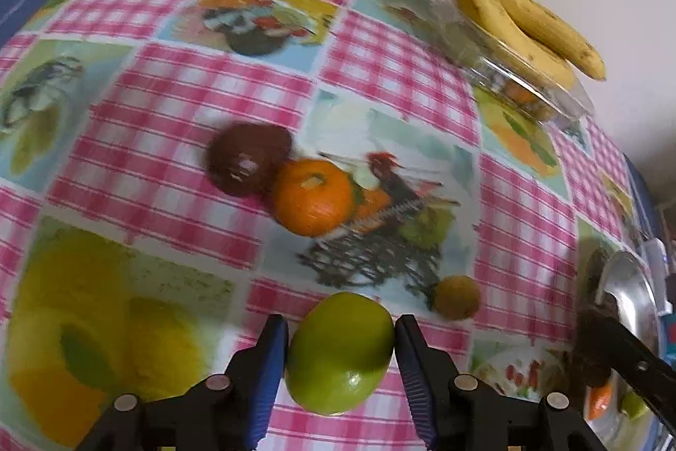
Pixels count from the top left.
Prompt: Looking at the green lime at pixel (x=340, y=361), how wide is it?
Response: 37 millimeters

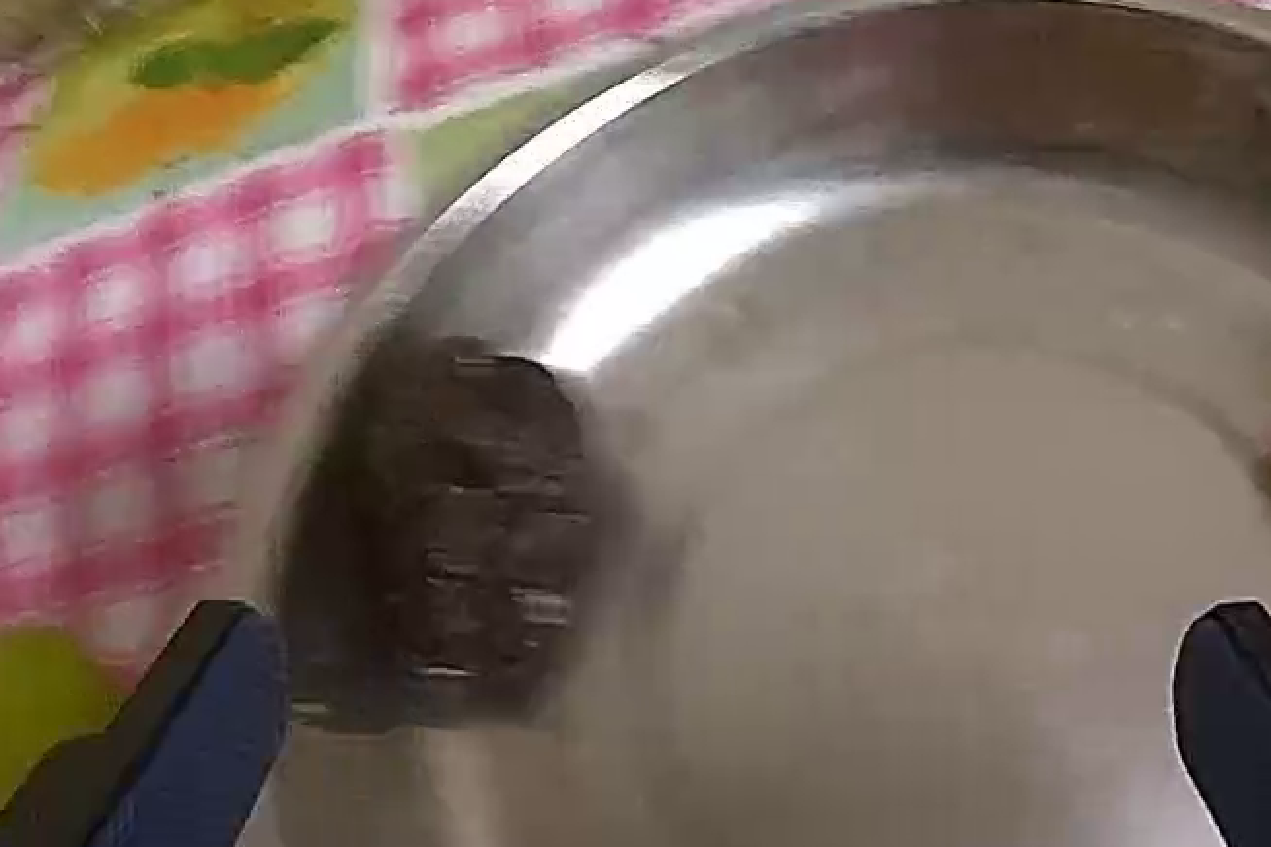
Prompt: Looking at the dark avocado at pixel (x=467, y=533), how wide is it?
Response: 39 millimeters

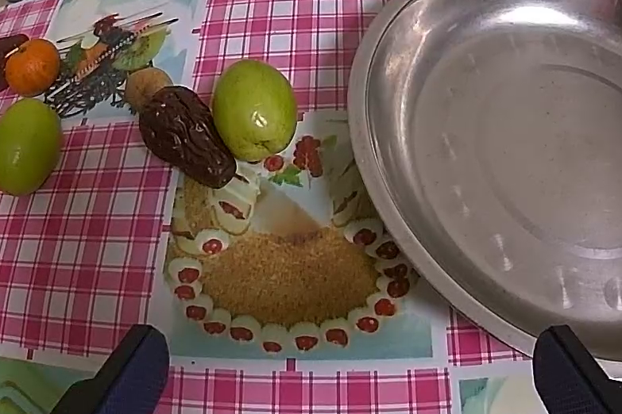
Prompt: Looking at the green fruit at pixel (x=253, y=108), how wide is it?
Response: 36 millimeters

